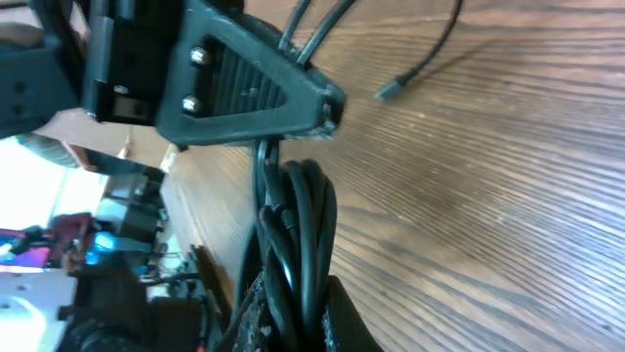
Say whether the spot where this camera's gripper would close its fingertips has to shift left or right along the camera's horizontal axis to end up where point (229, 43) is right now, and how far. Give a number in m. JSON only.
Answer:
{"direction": "left", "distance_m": 0.032}

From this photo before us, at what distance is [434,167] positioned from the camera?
0.227 metres

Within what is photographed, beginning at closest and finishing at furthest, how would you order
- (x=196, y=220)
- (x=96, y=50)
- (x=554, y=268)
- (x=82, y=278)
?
(x=96, y=50) → (x=554, y=268) → (x=82, y=278) → (x=196, y=220)

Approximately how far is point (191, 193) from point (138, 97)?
1.707 ft

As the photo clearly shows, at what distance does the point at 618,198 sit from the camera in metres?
0.147

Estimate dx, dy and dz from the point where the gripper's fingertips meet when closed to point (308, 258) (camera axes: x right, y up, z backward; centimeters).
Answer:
(0.0, 1.2, 1.0)

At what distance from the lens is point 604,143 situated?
0.513 feet

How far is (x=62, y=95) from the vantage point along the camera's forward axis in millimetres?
186

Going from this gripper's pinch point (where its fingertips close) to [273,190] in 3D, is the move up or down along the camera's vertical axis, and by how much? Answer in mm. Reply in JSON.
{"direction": "up", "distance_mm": 30}

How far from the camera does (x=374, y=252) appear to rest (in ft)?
0.809

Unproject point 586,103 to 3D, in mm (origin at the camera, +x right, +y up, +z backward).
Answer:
(147, 38, -166)

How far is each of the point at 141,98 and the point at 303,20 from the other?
0.364 metres

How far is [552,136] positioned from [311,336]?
178 millimetres

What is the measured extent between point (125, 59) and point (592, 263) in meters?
0.233

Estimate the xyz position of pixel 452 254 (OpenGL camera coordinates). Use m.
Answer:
(0.090, -0.051, -0.200)

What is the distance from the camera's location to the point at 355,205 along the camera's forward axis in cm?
27.6

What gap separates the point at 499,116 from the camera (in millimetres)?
200

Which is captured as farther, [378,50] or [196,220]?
[196,220]

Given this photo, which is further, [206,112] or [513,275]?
[513,275]

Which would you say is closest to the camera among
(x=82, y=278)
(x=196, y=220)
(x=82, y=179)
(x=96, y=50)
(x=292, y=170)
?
(x=292, y=170)

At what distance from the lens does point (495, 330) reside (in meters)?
0.171

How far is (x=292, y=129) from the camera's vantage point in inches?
4.76

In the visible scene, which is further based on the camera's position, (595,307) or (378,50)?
(378,50)

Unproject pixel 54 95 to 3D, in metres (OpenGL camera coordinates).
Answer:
(-0.150, 0.046, -0.184)

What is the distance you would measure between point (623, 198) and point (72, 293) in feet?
1.306

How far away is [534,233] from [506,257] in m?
0.020

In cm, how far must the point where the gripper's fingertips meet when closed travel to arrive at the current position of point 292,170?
3.8
